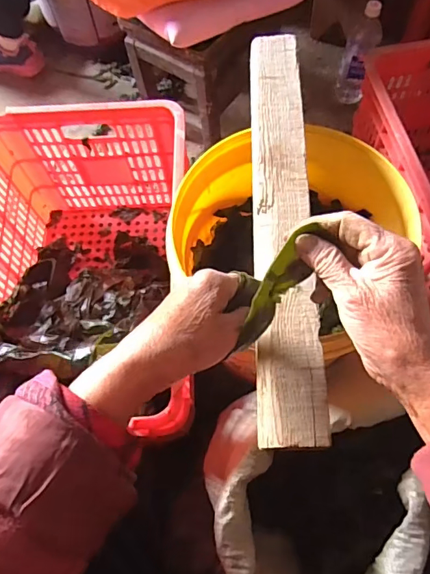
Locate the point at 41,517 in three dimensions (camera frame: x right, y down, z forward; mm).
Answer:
(-94, 125, 247)

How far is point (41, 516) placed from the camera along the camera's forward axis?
247 millimetres

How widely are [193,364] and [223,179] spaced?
44.1 centimetres

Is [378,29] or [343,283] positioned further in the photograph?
[378,29]

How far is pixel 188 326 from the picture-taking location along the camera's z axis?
0.982ft

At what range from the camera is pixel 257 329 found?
1.104ft

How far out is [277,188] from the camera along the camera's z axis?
0.507 meters

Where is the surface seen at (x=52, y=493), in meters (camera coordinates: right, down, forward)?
(-0.089, 0.113, 0.249)

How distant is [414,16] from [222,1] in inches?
24.87

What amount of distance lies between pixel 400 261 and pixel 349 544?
1.553 ft

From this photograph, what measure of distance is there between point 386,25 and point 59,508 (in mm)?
1330

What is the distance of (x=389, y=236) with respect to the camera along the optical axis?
0.290m

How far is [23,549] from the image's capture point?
9.52 inches

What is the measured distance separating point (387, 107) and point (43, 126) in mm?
585

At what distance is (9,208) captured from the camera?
2.723 ft

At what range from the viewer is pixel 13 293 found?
2.646ft

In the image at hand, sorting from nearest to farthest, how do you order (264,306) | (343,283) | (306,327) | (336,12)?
(343,283) < (264,306) < (306,327) < (336,12)

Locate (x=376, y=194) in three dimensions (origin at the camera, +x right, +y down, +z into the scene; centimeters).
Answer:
(22.5, -13.0, 61.7)

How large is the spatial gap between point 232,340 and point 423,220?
482 millimetres

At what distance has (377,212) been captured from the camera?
0.635m

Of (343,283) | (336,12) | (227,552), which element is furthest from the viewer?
(336,12)

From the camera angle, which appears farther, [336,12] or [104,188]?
[336,12]

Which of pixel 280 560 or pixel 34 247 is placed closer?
pixel 280 560
